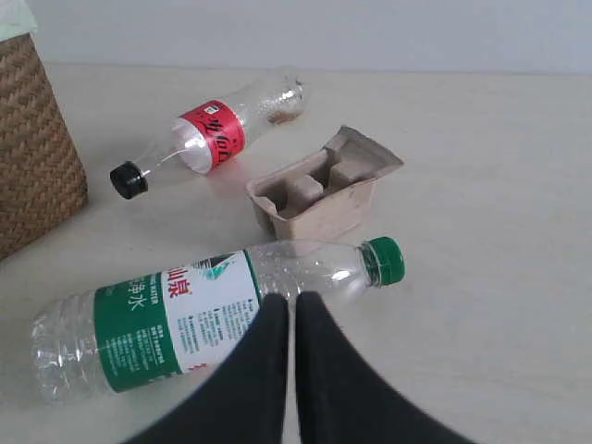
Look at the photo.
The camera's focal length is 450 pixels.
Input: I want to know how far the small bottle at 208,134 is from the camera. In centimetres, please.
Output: ~43.6 centimetres
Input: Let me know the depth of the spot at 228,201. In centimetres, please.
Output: ~42.7 centimetres
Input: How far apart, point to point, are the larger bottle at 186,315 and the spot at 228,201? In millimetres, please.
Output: ~180 millimetres
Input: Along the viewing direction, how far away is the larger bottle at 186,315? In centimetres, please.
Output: ~26.0 centimetres
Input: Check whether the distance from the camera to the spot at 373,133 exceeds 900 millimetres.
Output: no
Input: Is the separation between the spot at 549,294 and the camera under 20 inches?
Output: yes
